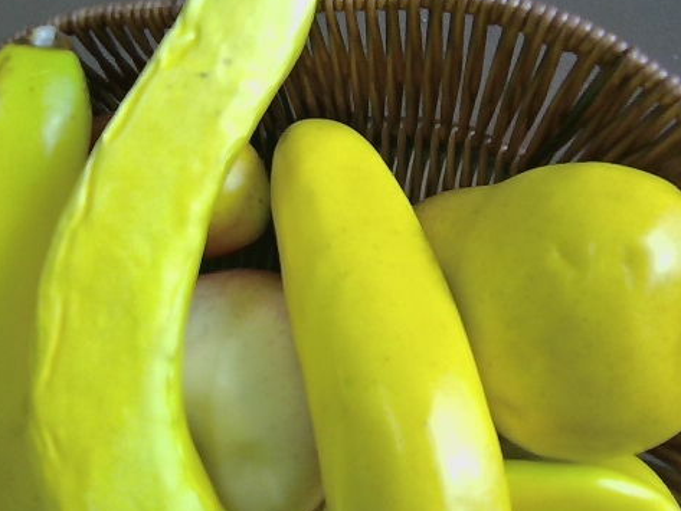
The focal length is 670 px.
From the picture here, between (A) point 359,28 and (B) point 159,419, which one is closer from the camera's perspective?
(B) point 159,419

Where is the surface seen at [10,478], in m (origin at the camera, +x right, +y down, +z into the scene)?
(-0.080, 0.054, 0.163)

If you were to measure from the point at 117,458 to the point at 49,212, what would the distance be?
0.211 ft

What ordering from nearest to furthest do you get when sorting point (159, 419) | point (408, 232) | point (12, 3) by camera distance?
point (159, 419) < point (408, 232) < point (12, 3)

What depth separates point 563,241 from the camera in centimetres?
15.3

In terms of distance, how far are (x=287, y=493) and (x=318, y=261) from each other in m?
0.06

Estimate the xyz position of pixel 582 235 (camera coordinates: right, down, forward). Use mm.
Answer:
(55, -5, 152)

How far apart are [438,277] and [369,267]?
20 millimetres

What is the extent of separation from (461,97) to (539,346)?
3.58 inches

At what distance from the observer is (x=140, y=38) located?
0.21 m

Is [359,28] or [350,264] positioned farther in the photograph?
[359,28]

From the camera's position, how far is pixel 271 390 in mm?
172

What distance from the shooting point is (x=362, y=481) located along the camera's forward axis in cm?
14.2

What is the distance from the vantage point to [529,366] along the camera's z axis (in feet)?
0.51

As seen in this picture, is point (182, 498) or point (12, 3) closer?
point (182, 498)

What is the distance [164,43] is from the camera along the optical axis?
159mm

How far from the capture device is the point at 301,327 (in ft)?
0.52

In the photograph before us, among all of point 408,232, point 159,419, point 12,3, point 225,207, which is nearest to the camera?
point 159,419

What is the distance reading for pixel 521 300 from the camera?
0.507ft

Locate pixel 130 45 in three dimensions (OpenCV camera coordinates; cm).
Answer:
(-6.9, -6.9, 21.8)

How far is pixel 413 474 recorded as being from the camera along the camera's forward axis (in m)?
0.14

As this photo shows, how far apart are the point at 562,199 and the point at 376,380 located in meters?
0.06

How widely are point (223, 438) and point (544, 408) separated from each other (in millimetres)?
79
